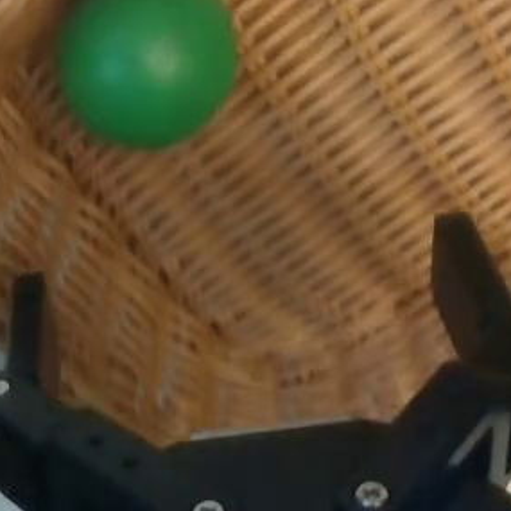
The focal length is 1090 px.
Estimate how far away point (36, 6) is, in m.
0.24
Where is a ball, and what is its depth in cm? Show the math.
Pixel: (149, 52)
Edge pixels: (58, 58), (237, 58)
Span in the image = 237 - 58 = 179 px
True span ≈ 4.3 cm
Depth = focal length × true span / span in the image = 1090 × 4.3 / 179 = 26.2 cm
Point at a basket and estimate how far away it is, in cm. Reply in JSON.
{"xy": [237, 271], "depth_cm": 32.6}
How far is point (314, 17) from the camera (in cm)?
27.7
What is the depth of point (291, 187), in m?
0.31
